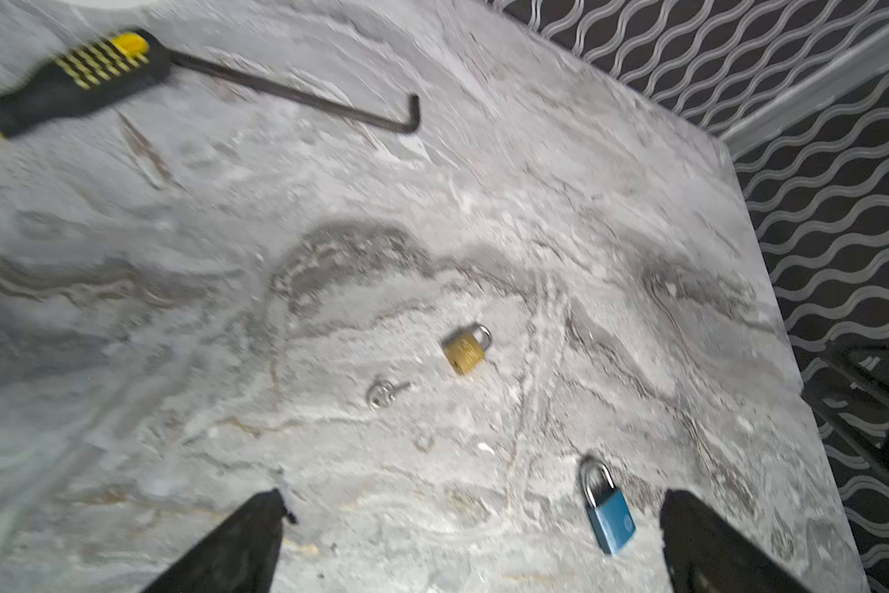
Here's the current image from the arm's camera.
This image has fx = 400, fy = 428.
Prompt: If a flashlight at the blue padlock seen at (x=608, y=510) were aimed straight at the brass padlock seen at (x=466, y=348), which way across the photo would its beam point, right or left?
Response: Left.

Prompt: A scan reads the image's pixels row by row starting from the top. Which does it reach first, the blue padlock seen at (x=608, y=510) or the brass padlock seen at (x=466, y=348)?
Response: The brass padlock.

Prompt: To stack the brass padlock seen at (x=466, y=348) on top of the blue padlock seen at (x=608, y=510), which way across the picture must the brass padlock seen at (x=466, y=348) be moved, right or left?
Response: Right.

